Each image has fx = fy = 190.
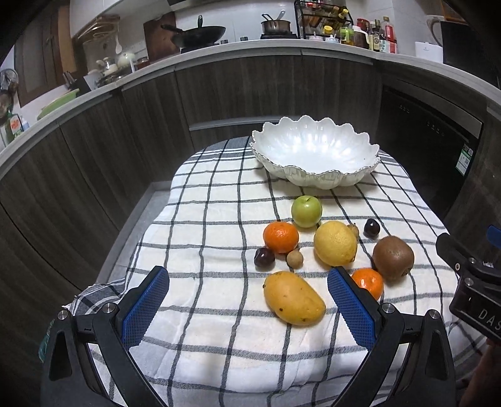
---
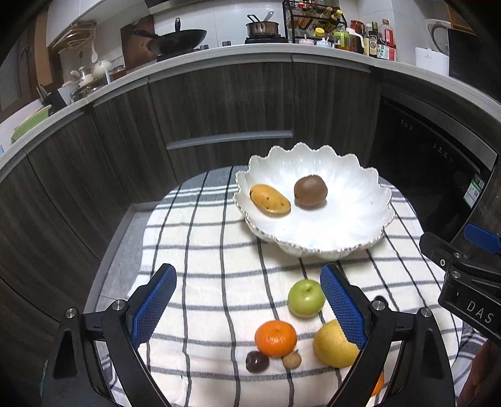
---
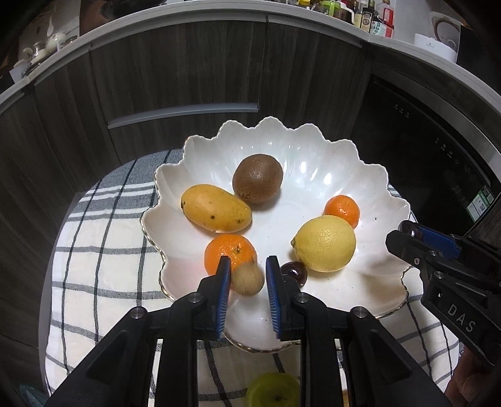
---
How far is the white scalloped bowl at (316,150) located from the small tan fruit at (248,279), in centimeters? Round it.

22 centimeters

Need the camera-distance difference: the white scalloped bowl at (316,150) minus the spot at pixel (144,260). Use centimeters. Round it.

7 centimeters

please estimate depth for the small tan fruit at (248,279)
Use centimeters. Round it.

11 centimeters

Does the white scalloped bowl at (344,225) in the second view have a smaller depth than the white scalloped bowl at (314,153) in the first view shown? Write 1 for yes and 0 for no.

1

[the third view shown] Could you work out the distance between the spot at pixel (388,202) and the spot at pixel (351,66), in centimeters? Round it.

63 centimeters

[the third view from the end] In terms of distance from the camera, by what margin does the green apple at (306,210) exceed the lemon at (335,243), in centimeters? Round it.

6 centimeters

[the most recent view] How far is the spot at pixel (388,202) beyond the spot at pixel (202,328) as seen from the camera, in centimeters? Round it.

13 centimeters

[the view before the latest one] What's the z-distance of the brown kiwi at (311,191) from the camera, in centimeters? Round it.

33 centimeters

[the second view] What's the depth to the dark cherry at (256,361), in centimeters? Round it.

17 centimeters

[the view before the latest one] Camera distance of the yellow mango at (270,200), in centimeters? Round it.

32 centimeters

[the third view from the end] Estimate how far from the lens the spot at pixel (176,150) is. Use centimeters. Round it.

102 centimeters

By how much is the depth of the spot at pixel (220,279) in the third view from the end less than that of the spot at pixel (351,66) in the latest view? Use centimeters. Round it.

23 centimeters

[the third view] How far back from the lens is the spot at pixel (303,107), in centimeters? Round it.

63 centimeters

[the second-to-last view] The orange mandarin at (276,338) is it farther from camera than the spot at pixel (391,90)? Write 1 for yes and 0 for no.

0

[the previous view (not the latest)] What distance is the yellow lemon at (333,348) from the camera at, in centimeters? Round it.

15 centimeters

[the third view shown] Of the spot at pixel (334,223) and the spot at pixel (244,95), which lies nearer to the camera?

The spot at pixel (334,223)

